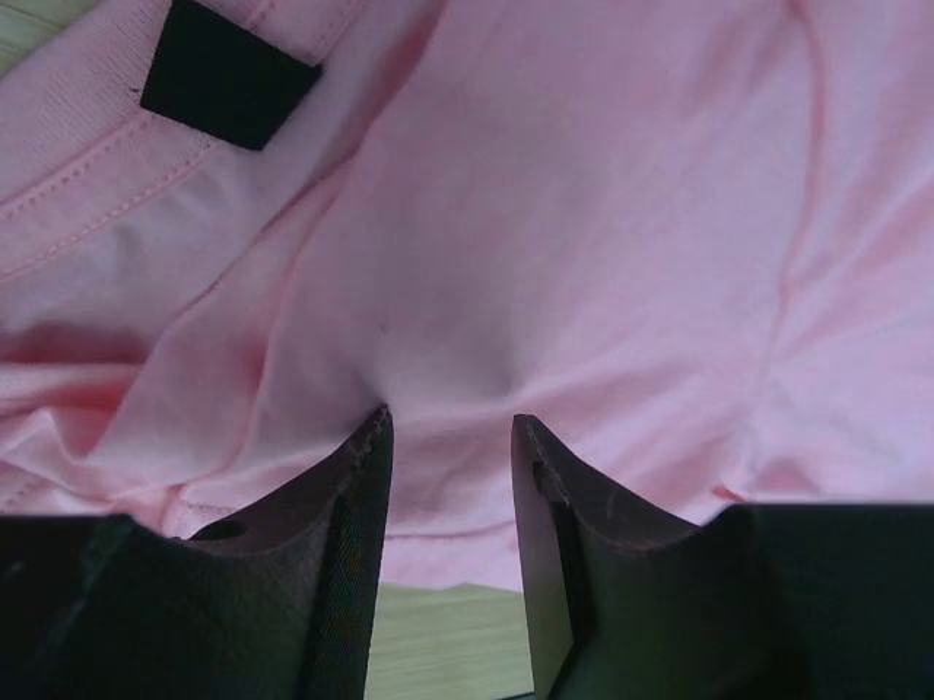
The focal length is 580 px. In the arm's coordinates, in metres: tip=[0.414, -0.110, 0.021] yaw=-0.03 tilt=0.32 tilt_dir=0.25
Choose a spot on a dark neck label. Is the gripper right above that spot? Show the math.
Dark neck label: pixel (226, 73)
Where the gripper would land: (450, 411)
Offset right in the picture ~ -0.033 m
Offset up in the picture ~ 0.088 m
Picture right, in the arm's axes = (cos(yaw), sin(yaw)) = (cos(-0.03), sin(-0.03)) = (1.000, -0.030)
Picture up, in the arm's axes = (-sin(yaw), cos(yaw)) = (0.030, 1.000)
Move = offset right * picture right + offset up * picture up = -0.033 * (1.000, -0.030) + 0.088 * (0.030, 1.000) = (-0.030, 0.089) m
Target = tip + move = (0.414, -0.110) + (-0.030, 0.089) = (0.384, -0.021) m
Length of the move = sqrt((-0.030)**2 + 0.089**2) = 0.094 m
Lined up (within 0.02 m)? 0.094 >= 0.02, so no
